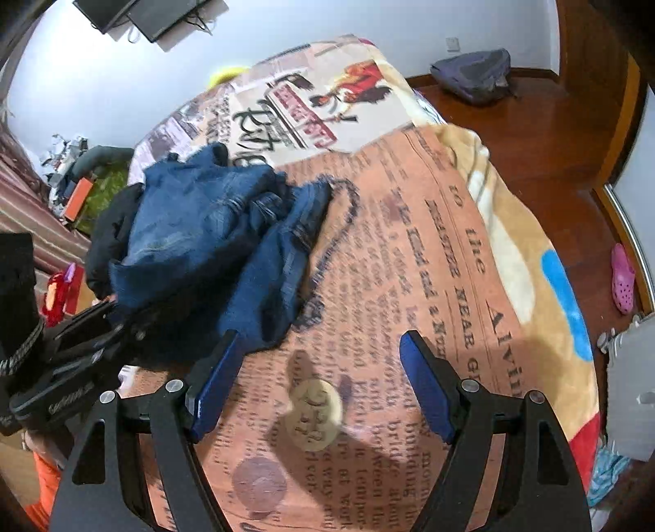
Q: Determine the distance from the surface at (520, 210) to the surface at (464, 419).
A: 0.225m
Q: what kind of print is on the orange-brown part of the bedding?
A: it's covered in printed text, like a newspaper page.
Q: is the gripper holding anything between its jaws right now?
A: no, the jaws are open with nothing gripped between them.
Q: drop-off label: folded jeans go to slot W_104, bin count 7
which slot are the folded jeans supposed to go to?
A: slot W_104
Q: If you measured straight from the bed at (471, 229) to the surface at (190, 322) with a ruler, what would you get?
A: 0.214m
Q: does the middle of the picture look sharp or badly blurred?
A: fairly sharp
